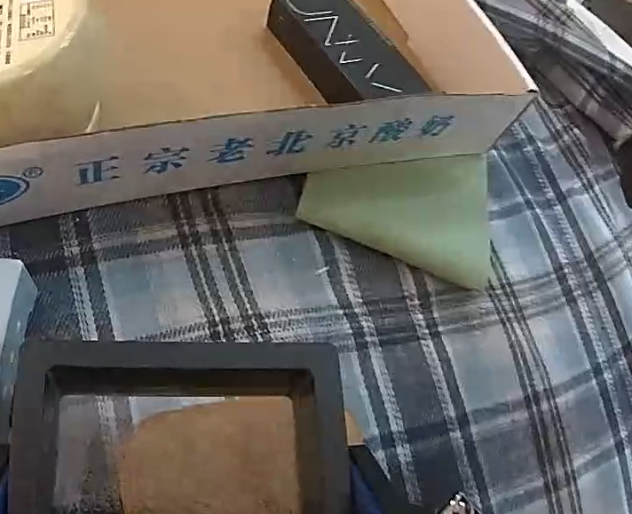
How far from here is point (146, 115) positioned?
176mm

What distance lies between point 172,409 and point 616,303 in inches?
7.86

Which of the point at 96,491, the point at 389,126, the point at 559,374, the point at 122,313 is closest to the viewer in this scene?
the point at 96,491

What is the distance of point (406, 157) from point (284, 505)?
134 millimetres

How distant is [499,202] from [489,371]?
0.076m

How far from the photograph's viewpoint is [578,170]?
0.259 metres

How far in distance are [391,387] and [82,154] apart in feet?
0.366

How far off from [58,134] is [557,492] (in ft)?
0.652

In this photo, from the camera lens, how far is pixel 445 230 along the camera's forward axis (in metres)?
0.189

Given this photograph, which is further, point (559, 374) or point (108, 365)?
point (559, 374)

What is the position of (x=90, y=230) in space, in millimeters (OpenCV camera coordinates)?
(-68, -9, 155)

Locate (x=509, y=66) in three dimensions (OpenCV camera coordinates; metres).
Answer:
(0.078, -0.074, 0.195)

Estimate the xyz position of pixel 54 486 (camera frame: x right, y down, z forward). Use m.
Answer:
(-0.053, 0.049, 0.098)

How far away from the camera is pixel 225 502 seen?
0.341 ft

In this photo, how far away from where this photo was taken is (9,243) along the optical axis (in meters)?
0.143

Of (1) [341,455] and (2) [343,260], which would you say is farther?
(2) [343,260]

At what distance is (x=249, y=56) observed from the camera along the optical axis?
206mm

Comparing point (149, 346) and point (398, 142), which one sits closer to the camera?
point (149, 346)

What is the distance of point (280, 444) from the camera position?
11.1cm

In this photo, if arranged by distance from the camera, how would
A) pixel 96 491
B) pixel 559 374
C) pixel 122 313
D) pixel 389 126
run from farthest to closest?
pixel 559 374
pixel 389 126
pixel 122 313
pixel 96 491

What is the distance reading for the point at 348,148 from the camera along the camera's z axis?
6.96 inches

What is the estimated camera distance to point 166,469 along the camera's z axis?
106 millimetres
